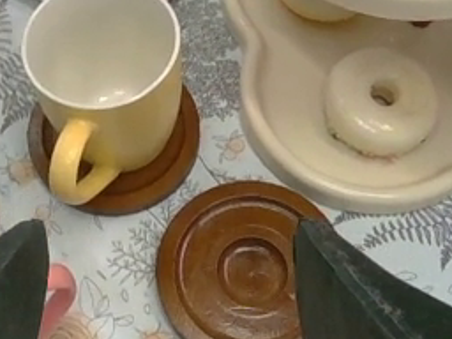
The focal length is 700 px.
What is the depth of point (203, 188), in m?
0.43
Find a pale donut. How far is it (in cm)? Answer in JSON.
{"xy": [380, 97], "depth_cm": 44.3}
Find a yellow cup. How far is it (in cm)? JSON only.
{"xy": [101, 41], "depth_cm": 39.4}
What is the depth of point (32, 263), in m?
0.13
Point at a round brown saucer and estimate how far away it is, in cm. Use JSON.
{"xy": [223, 265], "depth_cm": 40.2}
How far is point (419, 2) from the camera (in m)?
0.31
